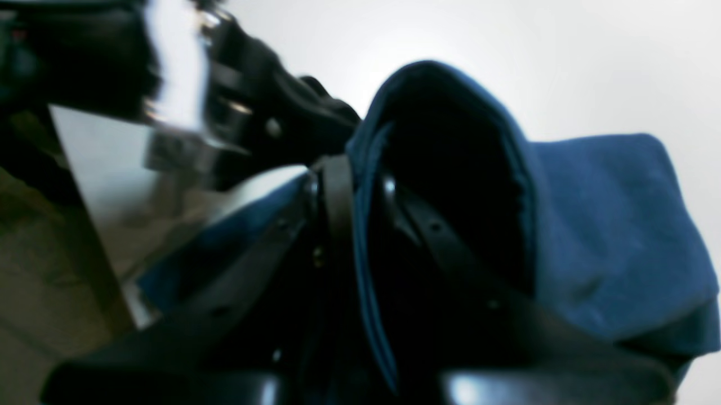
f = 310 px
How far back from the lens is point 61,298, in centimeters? 88.2 centimeters
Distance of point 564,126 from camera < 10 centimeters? No
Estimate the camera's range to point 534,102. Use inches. 8.8 inches
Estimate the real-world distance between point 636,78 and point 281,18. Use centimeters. 27.8 centimeters
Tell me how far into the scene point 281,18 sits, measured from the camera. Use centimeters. 24.3 centimeters
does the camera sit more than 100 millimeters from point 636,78 Yes
